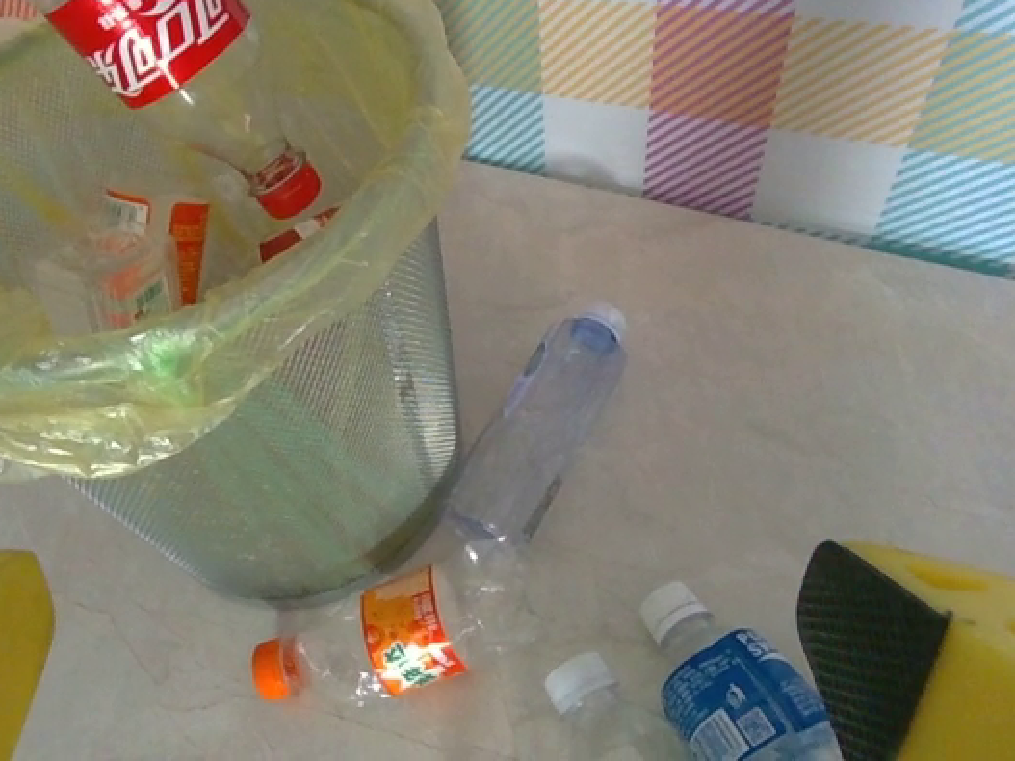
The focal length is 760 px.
Input: How wide must the gripper open to fit around the orange label at (x=411, y=650)?
Output: 0.041 meters
